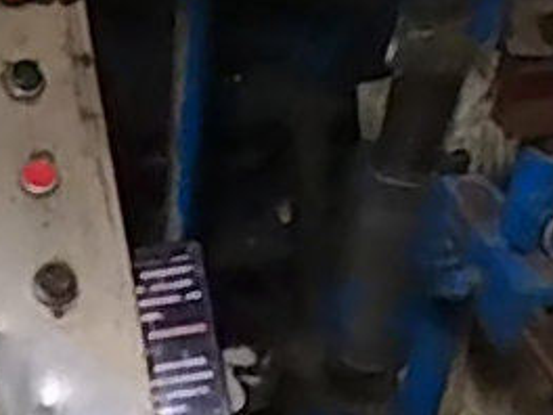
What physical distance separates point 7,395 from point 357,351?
0.302 metres

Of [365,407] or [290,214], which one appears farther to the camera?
[290,214]

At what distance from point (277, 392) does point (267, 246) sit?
0.274 m

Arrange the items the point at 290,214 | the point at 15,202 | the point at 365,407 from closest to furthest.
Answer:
the point at 15,202 → the point at 365,407 → the point at 290,214

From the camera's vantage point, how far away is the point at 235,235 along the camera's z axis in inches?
51.09

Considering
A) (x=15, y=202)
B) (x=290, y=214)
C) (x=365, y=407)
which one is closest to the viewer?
(x=15, y=202)

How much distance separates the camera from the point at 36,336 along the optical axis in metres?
0.909

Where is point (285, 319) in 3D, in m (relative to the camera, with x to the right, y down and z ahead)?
(0.010, 0.127, 1.358)

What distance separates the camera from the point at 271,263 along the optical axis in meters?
1.313

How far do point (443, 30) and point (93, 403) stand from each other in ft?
1.264

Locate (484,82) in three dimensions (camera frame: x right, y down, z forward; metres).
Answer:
(0.178, -0.107, 1.021)

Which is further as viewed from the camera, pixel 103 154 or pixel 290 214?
pixel 290 214

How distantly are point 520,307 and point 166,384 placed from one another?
348 millimetres

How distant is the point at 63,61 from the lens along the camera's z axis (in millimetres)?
975

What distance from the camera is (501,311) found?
0.765 meters

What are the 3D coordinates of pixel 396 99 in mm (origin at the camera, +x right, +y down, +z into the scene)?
(88, -79, 866)

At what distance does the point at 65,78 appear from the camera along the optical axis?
97.5 cm

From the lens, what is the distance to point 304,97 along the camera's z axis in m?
1.139

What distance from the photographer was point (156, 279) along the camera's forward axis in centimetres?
100.3

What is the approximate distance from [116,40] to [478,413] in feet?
1.736

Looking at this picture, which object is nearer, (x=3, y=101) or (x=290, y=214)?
(x=3, y=101)

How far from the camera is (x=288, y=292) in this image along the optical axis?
4.382 ft

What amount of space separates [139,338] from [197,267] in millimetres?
92
